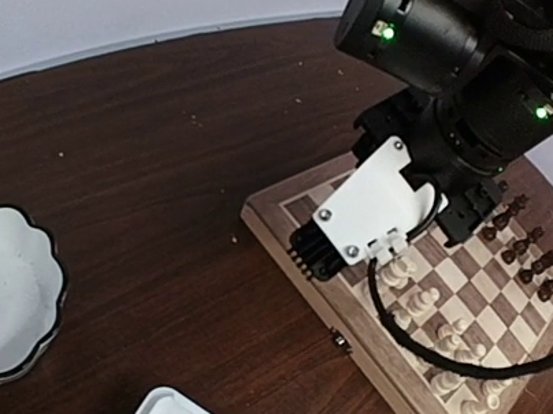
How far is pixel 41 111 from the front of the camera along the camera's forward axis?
416 mm

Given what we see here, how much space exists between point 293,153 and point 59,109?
0.25 m

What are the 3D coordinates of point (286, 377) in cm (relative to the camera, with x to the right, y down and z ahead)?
(0.8, 12.8, 32.8)

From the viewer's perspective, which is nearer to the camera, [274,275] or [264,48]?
[274,275]

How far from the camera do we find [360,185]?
0.849 ft

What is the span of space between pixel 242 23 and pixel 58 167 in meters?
0.37

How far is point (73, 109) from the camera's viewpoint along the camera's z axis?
1.406 ft

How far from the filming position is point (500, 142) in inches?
8.55

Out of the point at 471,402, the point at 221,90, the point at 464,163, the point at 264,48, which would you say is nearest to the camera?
the point at 464,163

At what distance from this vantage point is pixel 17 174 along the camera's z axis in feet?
1.19

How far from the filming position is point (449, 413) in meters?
0.32

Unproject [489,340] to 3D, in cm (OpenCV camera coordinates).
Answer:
(19.5, 11.8, 37.7)

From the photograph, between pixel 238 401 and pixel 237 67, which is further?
pixel 237 67

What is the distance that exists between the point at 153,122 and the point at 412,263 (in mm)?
285

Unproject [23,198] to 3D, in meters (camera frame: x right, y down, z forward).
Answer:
(-0.214, -0.010, 0.351)

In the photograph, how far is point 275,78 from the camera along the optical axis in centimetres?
55.9

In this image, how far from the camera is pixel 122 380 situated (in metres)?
0.29

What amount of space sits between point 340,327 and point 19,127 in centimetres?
34.7

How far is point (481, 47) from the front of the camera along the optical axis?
7.26 inches

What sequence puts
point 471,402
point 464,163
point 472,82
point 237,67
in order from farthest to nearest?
point 237,67
point 471,402
point 464,163
point 472,82

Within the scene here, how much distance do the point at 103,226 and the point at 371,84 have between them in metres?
0.42

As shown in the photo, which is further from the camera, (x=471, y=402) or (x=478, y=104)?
(x=471, y=402)

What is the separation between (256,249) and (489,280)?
234mm
